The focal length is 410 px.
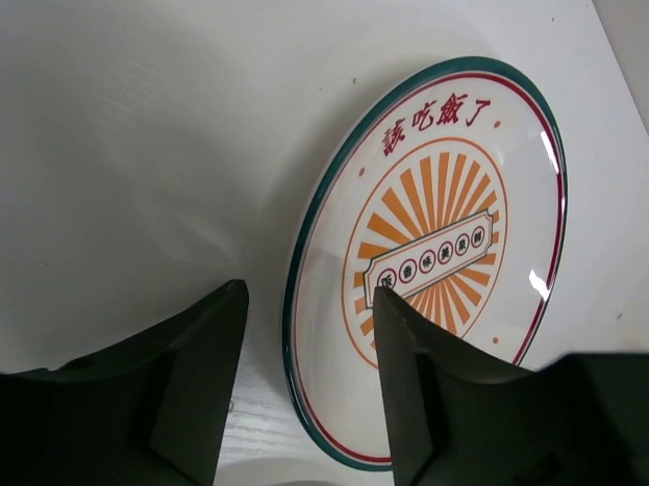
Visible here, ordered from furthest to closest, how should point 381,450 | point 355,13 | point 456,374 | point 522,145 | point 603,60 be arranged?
point 603,60
point 522,145
point 381,450
point 355,13
point 456,374

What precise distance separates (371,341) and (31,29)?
0.554 feet

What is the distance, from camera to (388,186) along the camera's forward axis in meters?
0.179

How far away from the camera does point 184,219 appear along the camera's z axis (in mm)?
133

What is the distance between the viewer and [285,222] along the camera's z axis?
0.156 meters

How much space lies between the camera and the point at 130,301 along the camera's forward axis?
0.129m

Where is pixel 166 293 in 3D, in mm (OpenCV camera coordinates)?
(-52, 17, 135)

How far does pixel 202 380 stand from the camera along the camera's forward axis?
0.101 metres

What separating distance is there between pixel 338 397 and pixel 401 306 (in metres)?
0.095

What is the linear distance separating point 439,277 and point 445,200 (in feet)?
0.135

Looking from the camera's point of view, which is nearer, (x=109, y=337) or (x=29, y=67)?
(x=29, y=67)

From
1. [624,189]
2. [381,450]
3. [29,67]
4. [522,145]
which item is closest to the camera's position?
[29,67]

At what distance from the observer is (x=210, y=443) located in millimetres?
109

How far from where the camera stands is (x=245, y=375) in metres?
0.161

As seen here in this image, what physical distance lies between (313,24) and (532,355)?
0.293 meters

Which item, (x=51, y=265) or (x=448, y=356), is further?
(x=51, y=265)

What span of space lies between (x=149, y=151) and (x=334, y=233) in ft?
0.249

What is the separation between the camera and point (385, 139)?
162 mm

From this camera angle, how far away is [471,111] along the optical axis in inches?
7.49

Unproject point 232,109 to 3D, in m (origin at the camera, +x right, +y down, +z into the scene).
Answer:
(-0.030, -0.044, 0.134)

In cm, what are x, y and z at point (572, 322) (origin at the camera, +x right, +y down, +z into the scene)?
(21.5, 6.8, 35.0)

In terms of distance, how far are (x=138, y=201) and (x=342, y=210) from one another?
2.98 inches

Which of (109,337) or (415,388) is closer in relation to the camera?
(415,388)
